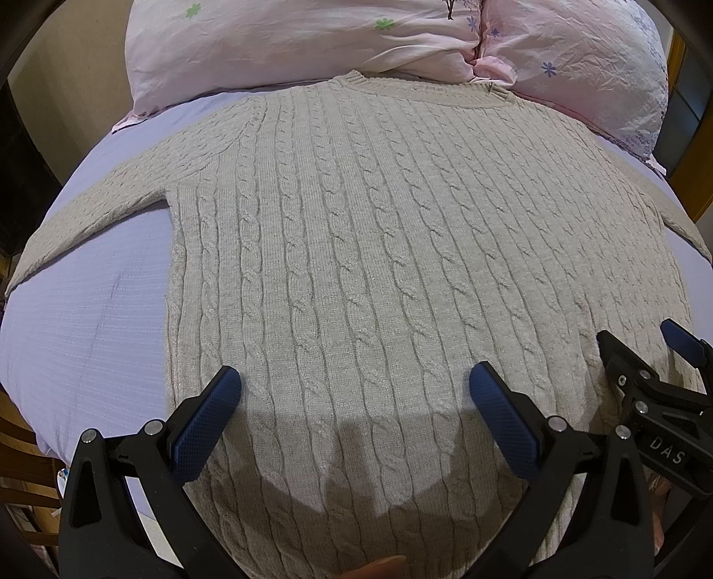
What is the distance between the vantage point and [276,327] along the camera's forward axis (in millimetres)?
124

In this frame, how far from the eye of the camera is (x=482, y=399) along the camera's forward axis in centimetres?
9.6

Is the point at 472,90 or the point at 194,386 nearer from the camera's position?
the point at 194,386

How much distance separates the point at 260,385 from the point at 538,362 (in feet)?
0.430

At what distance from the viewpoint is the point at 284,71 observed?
0.270 meters

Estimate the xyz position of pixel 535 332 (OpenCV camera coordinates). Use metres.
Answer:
(0.093, 0.019, 0.116)

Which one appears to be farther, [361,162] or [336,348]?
[361,162]

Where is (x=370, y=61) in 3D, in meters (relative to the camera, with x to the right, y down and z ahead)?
(0.025, -0.306, 0.263)

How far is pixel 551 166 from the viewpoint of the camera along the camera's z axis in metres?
0.187

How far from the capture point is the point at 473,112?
23.4 cm

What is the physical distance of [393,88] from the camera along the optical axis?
265 millimetres

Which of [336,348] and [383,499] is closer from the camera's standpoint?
[383,499]

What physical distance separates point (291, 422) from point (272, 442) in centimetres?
1.2

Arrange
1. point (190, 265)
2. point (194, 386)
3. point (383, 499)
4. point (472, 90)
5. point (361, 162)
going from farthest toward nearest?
point (472, 90)
point (361, 162)
point (190, 265)
point (194, 386)
point (383, 499)

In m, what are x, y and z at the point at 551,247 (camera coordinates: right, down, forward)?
(0.128, -0.030, 0.141)

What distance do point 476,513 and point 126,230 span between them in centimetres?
29.9

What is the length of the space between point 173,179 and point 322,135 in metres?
0.134

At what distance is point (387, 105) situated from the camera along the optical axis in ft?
0.771

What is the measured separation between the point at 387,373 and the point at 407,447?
0.033 m

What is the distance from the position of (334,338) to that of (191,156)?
0.222 m

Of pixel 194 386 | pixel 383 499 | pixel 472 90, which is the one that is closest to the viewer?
pixel 383 499

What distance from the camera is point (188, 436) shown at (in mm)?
65

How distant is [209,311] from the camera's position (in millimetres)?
128
